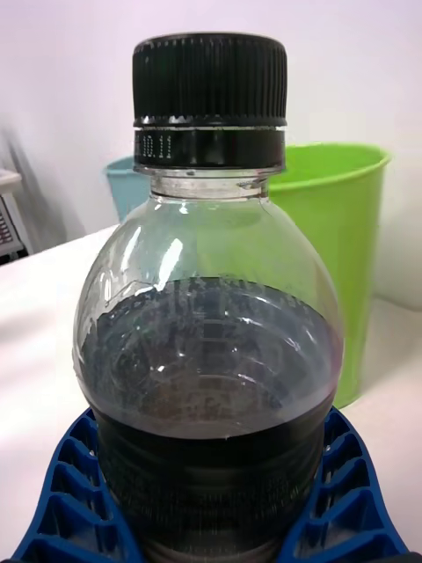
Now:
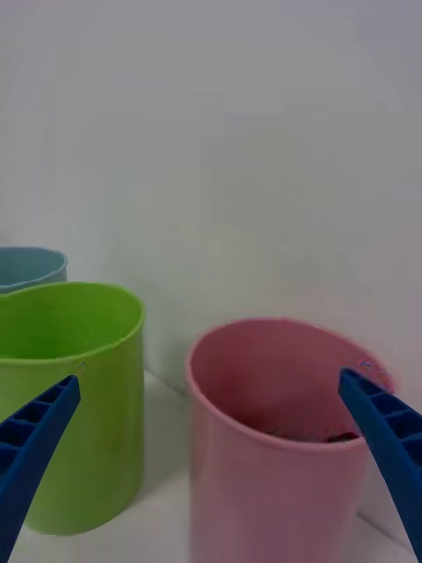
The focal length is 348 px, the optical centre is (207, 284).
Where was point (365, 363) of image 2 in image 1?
out of view
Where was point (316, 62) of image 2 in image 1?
out of view
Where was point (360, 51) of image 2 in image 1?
out of view
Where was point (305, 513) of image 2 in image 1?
out of view
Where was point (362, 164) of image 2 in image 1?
out of view
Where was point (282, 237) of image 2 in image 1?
out of view
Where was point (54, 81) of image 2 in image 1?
out of view
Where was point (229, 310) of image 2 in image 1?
out of view
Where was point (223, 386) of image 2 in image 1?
out of view
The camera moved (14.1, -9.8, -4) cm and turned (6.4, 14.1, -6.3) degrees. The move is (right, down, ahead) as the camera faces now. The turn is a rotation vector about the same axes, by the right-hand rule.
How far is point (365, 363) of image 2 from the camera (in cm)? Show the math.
In image 1: out of view, so can't triangulate
Estimated depth: about 30.9 cm
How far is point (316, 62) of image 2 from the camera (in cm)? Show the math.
In image 1: out of view, so can't triangulate
Estimated depth: about 30.3 cm
